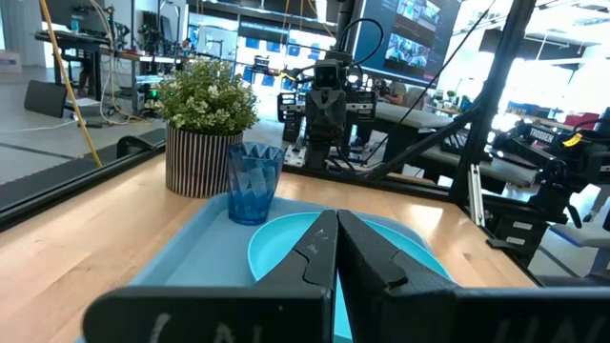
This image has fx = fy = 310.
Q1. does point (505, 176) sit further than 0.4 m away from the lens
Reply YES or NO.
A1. YES

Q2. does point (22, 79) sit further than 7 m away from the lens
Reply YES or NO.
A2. NO

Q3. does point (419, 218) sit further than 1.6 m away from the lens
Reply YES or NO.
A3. NO

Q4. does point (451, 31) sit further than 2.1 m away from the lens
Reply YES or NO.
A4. NO

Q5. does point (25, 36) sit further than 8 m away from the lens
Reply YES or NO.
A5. NO

